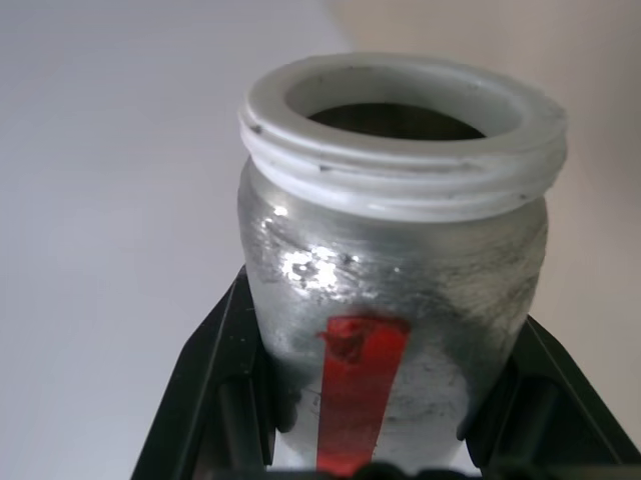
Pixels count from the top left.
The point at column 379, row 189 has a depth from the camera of 0.050 meters.
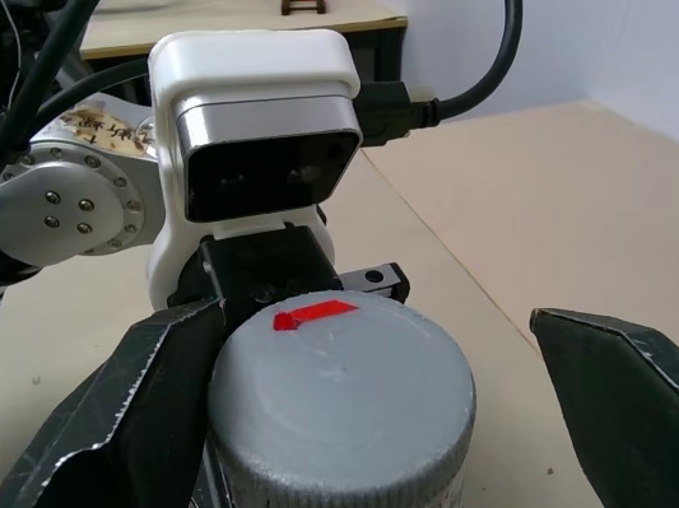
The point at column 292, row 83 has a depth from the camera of 0.114 meters.
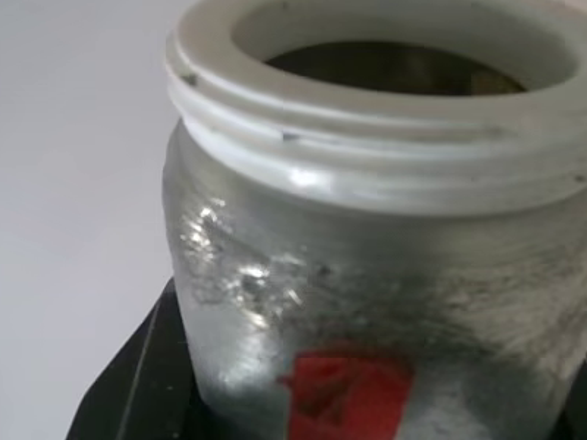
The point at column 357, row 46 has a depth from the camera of 0.064 meters.
